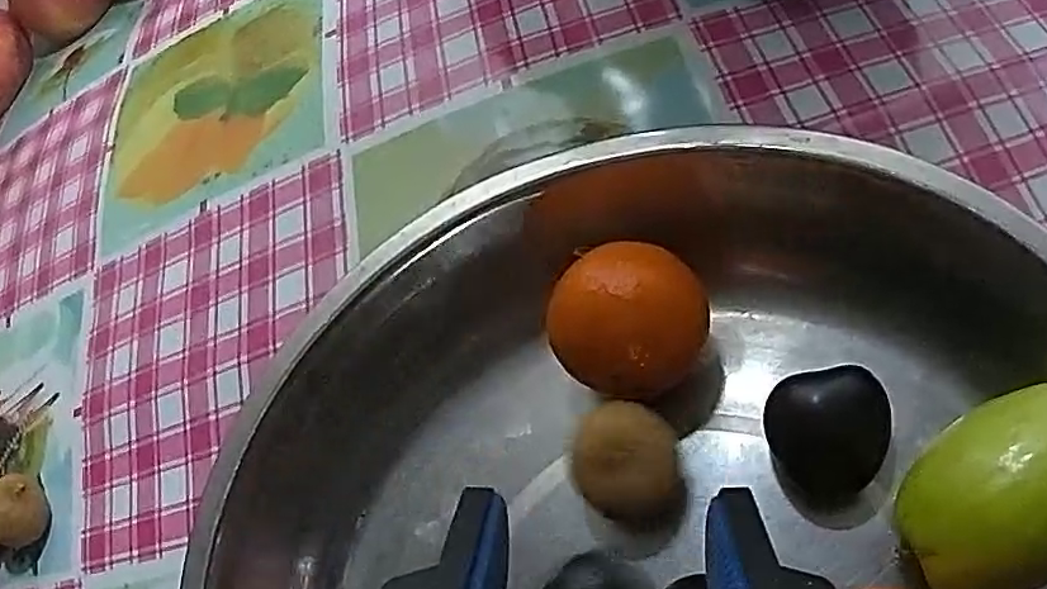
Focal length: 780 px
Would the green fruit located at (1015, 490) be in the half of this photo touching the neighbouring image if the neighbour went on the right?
Yes
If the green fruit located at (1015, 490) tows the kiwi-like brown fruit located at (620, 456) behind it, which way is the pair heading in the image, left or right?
Right
